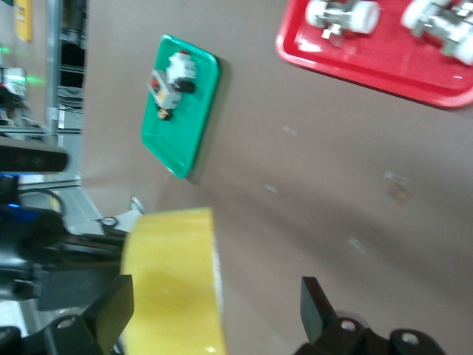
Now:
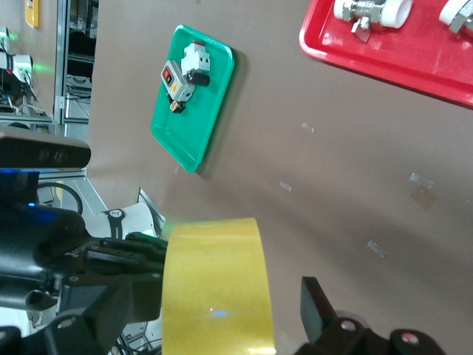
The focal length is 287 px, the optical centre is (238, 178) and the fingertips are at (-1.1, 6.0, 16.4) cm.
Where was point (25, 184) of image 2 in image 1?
[9, 189]
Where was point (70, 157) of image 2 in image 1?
[48, 162]
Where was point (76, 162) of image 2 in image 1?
[54, 166]
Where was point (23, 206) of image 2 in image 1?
[5, 207]
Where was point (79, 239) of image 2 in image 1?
[58, 236]
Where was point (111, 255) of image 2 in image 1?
[86, 247]
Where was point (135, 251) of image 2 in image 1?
[110, 243]
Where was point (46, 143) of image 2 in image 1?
[23, 149]
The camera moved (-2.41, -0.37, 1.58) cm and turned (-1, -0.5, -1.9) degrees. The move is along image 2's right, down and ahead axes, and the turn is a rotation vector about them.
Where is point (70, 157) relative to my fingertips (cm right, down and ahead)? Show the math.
Same point in image 1: (48, 162)
Lens distortion: small
Without the rotation = (48, 162) rotated by (1, 0.5, 1.9) degrees = (52, 151)
Shift in x = 52 - 70 = -18 px
Pixels from centre = 52 - 238 = -186 px
Depth = (focal length · move right - pixels from centre · move ahead) / shift = (287 · (-2.41) - (-186) · 1.58) / (-18) = (-691.67 - (-293.88)) / (-18) = -397.79 / (-18) = 22.1 cm
Right of the camera ≈ -13.1 cm
Down from the camera ≈ -1.6 cm
From the fingertips = (right, down, depth) - fingertips = (-13.1, -1.6, 22.1) - (-1.1, 6.0, 16.4) = (-12.0, -7.6, 5.7) cm
Between the fingers? no
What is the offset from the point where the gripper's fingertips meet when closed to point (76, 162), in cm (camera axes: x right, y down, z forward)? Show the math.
Same point in image 1: (54, 166)
Lens distortion: small
Without the rotation = (54, 166) rotated by (1, 0.5, 1.9) degrees = (58, 155)
Shift in x = 58 - 76 = -18 px
Pixels from centre = 58 - 238 = -180 px
Depth = (focal length · move right - pixels from centre · move ahead) / shift = (287 · (-2.41) - (-180) · 1.58) / (-18) = (-691.67 - (-284.4)) / (-18) = -407.27 / (-18) = 22.6 cm
Right of the camera = (x - centre x) · depth / focal length = (76 - 238) · 22.6 / 287 = -12.8 cm
Down from the camera = (y - centre y) · depth / focal length = (162 - 178) · 22.6 / 287 = -1.3 cm
From the fingertips = (right, down, depth) - fingertips = (-12.8, -1.3, 22.6) - (-1.1, 6.0, 16.4) = (-11.7, -7.3, 6.2) cm
Between the fingers? no
